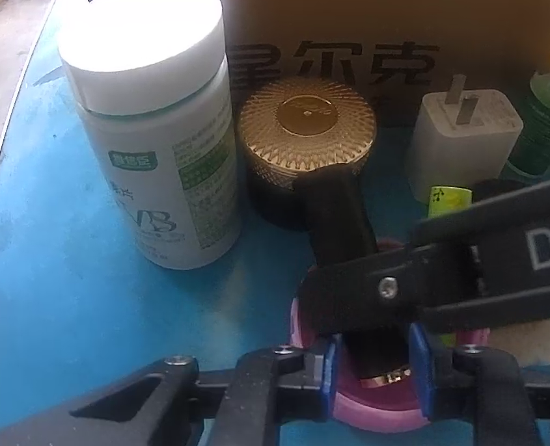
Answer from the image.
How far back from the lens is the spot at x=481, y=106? About 193 millimetres
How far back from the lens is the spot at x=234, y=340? About 188 millimetres
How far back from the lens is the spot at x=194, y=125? About 143 millimetres
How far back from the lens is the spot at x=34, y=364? About 181 millimetres
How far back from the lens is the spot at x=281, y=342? About 187 millimetres
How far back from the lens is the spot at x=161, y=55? About 121 millimetres
